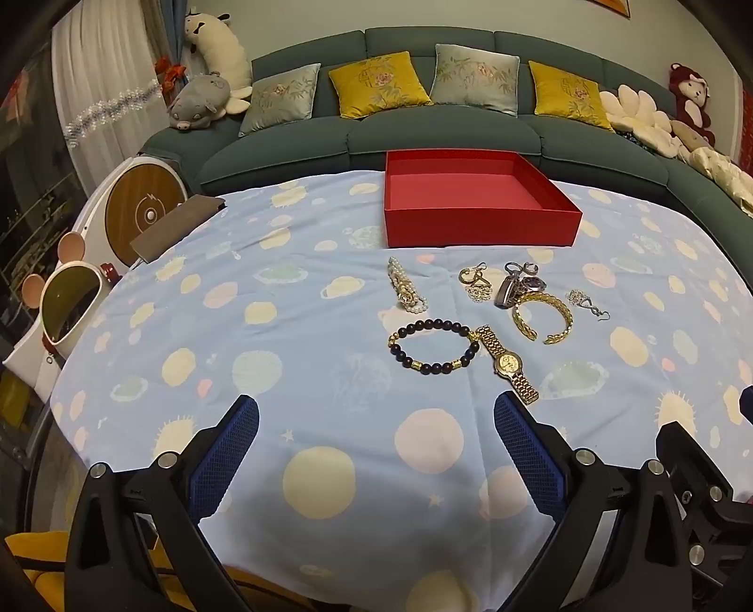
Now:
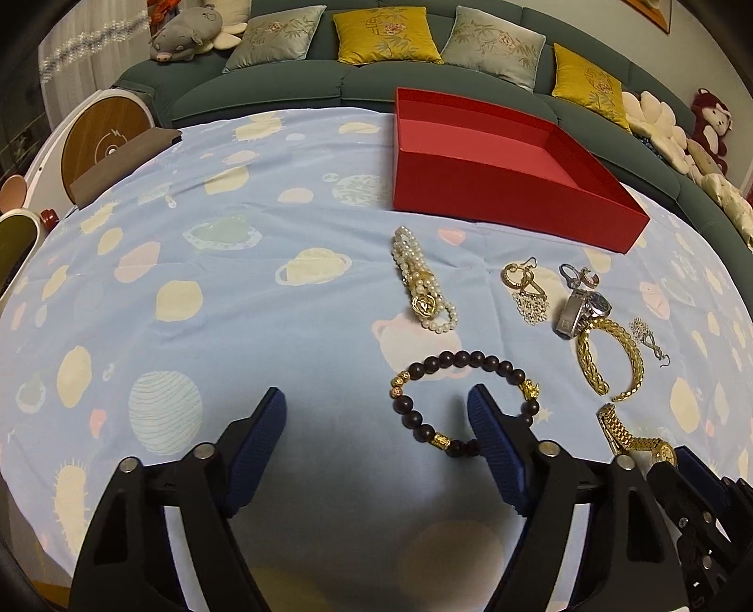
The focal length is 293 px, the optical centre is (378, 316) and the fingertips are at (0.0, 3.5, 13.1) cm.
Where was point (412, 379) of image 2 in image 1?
[400, 337]
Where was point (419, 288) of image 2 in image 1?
[402, 290]
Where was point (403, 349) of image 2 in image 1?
[395, 323]
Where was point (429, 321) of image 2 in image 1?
[410, 307]
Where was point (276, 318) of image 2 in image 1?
[323, 316]
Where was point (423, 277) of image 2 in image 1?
[404, 283]
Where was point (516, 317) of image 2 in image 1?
[467, 300]
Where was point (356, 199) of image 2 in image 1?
[366, 244]
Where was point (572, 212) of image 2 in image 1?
[520, 225]
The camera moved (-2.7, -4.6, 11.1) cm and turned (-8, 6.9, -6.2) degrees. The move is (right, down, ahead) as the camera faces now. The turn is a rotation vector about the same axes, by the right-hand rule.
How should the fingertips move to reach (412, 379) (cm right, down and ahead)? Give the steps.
In image 1: (400, 337)
Lens distortion: small
Corrected for the turn = (400, 337) rotated by (8, -6.9, 6.2) degrees = (364, 296)
Disparity in y = 296 - 379 = -83 px
Pixels from centre = 296 - 316 = -20 px
Depth = (focal length * move down - pixels from centre * move ahead) / disparity = (293 * (-4.6) - (-20) * 11.1) / (-83) = (-1347.8 - (-222)) / (-83) = -1125.8 / (-83) = 13.6 cm
Right of the camera = (x - centre x) * depth / focal length = (412 - 378) * 13.6 / 293 = 1.6 cm
Down from the camera = (y - centre y) * depth / focal length = (379 - 316) * 13.6 / 293 = 2.9 cm
From the fingertips = (right, down, depth) - fingertips = (1.6, 2.9, 13.6) - (0.0, 3.5, 13.1) = (1.6, -0.6, 0.5) cm
Between the fingers? maybe
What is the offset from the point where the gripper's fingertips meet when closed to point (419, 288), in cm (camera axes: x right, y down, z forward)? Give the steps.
In image 1: (402, 290)
Lens distortion: small
Corrected for the turn = (402, 290) rotated by (8, -6.9, 6.2) degrees = (372, 249)
Disparity in x = 372 - 419 = -47 px
Pixels from centre = 372 - 378 = -6 px
Depth = (focal length * move right - pixels from centre * move ahead) / disparity = (293 * (-2.7) - (-6) * 11.1) / (-47) = (-791.1 - (-66.6)) / (-47) = -724.5 / (-47) = 15.4 cm
Right of the camera = (x - centre x) * depth / focal length = (419 - 378) * 15.4 / 293 = 2.2 cm
Down from the camera = (y - centre y) * depth / focal length = (288 - 316) * 15.4 / 293 = -1.5 cm
From the fingertips = (right, down, depth) - fingertips = (2.2, -1.5, 15.4) - (0.0, 3.5, 13.1) = (2.2, -5.0, 2.3) cm
Between the fingers? no
